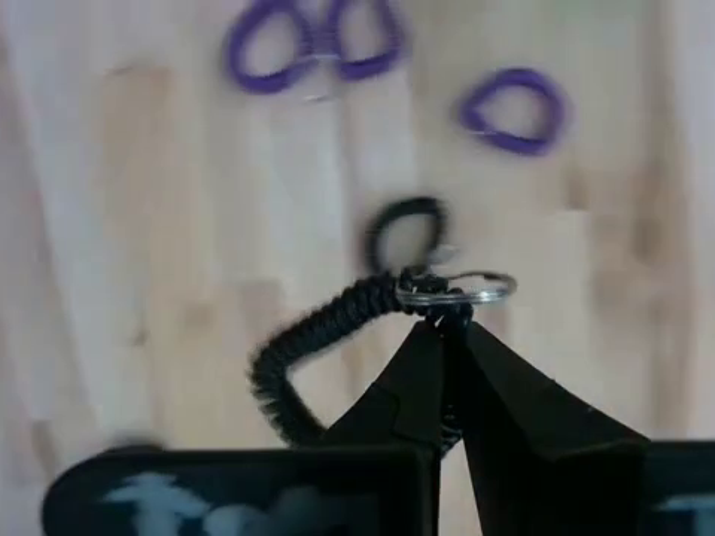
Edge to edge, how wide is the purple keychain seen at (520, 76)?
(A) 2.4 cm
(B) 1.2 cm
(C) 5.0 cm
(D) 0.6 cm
C
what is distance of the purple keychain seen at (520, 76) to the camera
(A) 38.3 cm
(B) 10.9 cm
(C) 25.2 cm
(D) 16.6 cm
C
